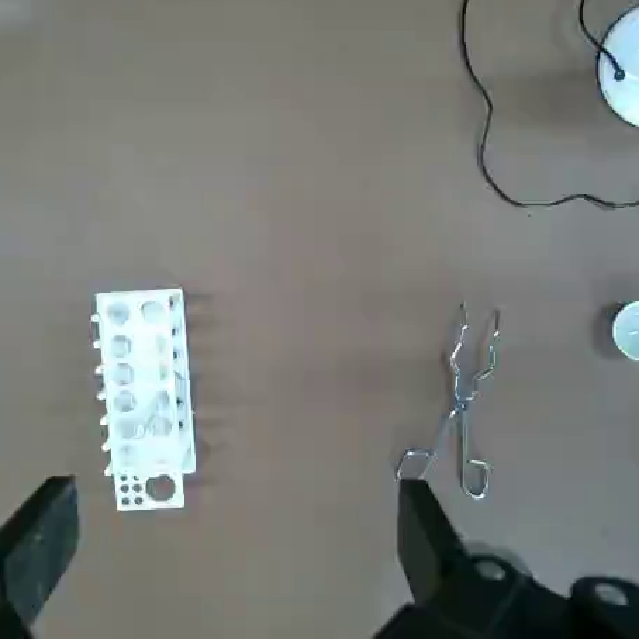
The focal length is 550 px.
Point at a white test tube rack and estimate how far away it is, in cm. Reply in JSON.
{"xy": [142, 397], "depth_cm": 54.9}
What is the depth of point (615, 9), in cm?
60.6
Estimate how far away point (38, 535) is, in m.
0.12
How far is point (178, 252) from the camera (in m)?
0.63
